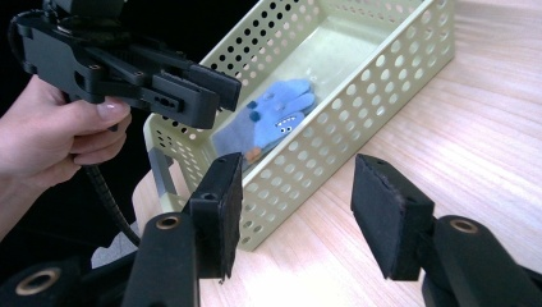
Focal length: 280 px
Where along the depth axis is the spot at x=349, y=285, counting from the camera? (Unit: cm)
roughly 20.8 cm
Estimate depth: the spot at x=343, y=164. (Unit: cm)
roughly 26.0 cm
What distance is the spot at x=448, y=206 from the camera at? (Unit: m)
roughly 0.197 m
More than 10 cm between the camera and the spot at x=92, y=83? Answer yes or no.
yes
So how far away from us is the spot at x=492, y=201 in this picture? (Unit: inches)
roughly 7.2 in
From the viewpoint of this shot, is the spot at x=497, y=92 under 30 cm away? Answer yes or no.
yes
